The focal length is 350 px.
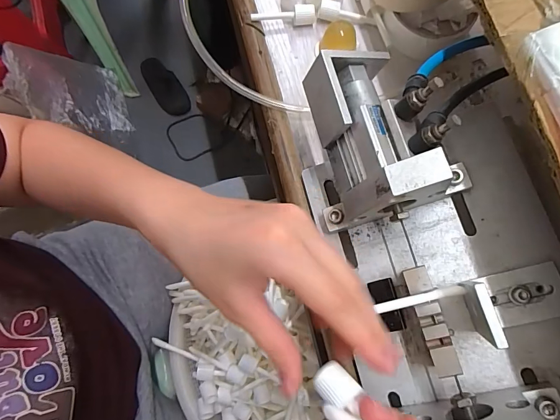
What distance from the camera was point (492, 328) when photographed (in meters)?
0.194

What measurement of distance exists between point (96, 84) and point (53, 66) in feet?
0.239

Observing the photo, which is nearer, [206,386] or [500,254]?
[500,254]

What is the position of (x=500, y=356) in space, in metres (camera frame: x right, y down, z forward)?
(0.151, 0.101, 0.239)

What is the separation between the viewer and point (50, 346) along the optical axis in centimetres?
27.9

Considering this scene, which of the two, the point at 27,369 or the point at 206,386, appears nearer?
the point at 27,369

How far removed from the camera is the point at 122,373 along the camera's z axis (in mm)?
399

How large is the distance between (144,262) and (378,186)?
1.081 ft

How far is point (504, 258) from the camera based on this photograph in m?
0.248

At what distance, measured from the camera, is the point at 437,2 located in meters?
0.329

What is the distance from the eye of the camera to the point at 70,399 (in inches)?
10.68

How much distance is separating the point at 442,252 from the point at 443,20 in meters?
0.258

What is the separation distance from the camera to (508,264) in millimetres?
245

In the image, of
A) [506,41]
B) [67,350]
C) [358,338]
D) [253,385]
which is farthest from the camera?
[253,385]

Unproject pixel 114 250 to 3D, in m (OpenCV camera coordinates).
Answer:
(-0.204, 0.050, 0.440)

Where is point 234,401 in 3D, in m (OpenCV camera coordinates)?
(-0.056, 0.237, 0.437)

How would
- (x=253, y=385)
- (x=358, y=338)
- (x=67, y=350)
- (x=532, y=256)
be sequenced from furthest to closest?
(x=253, y=385) > (x=67, y=350) > (x=532, y=256) > (x=358, y=338)

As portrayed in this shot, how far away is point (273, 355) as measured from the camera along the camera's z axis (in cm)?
18.7

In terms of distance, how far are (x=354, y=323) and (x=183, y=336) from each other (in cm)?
34.5

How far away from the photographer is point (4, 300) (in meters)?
0.246

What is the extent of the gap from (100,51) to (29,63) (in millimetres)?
372

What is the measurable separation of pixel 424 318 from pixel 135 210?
0.197 metres

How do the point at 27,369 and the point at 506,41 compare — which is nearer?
the point at 506,41
